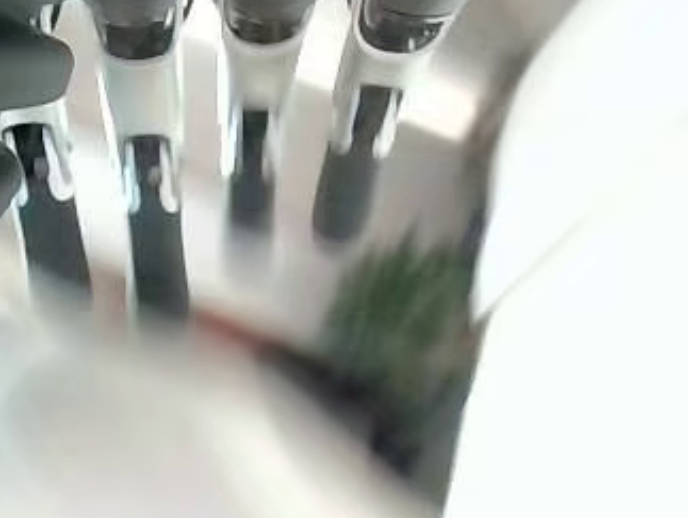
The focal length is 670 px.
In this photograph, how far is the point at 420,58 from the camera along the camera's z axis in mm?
145

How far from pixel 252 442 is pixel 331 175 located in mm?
62

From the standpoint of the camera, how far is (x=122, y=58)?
13.0 centimetres

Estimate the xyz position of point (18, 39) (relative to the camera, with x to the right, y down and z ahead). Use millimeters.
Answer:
(-29, -20, 57)

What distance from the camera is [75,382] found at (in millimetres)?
121

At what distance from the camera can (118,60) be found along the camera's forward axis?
13.2cm

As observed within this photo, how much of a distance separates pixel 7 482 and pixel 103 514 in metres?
0.021

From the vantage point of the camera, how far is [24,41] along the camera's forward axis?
58mm

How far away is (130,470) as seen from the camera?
0.116 metres

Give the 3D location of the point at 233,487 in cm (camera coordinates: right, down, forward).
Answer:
(-2.3, 4.8, 13.8)

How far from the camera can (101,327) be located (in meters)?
0.125

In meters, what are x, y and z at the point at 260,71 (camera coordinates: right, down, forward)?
(-0.018, -0.040, 0.144)

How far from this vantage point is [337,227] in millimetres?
150

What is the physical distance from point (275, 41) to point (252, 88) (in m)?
0.014

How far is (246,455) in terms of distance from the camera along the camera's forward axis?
0.145m
